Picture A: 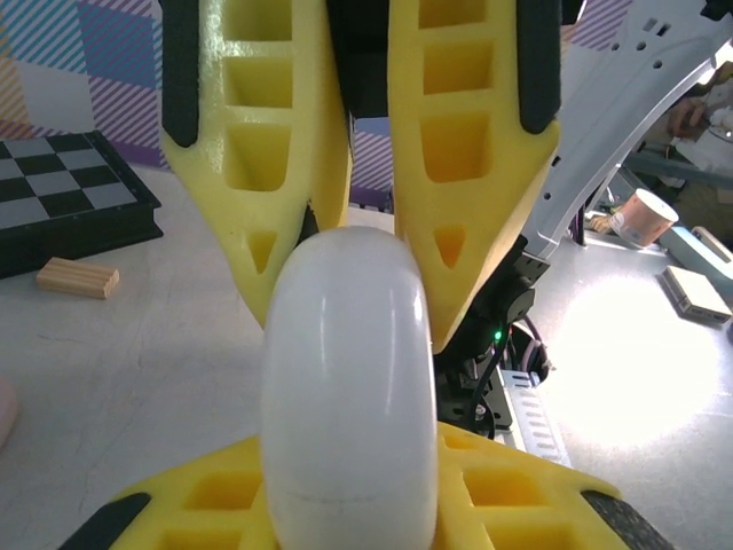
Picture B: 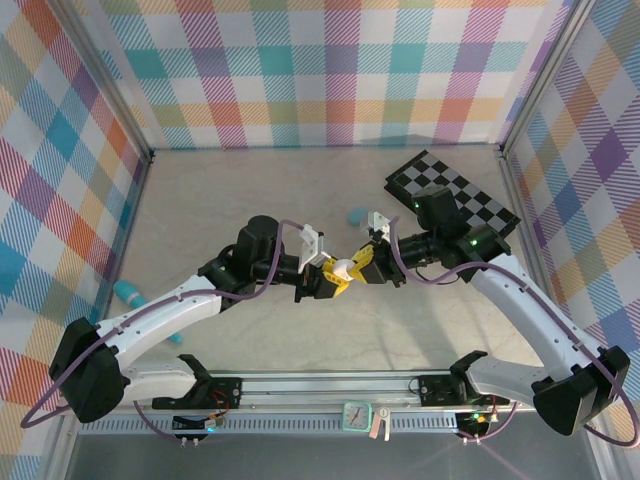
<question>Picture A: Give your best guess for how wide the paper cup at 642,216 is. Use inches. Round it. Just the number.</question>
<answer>3</answer>
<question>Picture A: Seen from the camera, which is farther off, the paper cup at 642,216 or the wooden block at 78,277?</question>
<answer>paper cup</answer>
